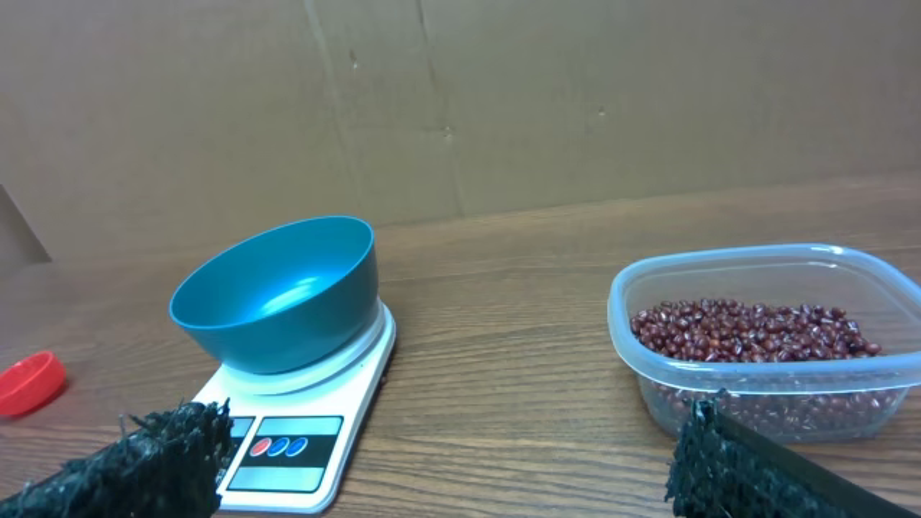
Q: would 200 millimetres of forward travel leave the gripper short of the blue bowl @ (x=269, y=288)
Format: JSON
A: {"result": true}
Q: is the white kitchen scale @ (x=298, y=410) left of the jaws
Format: JSON
A: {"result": true}
Q: How far does the hand need to go straight ahead to be even with the white kitchen scale @ (x=298, y=410)? (Unit: millimeters) Format: JSON
A: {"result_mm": 189}
Q: Need the left-right offset of the blue bowl @ (x=269, y=288) wrt the fingertips. (Unit: millimeters) Format: JSON Positive means right.
A: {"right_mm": -180}
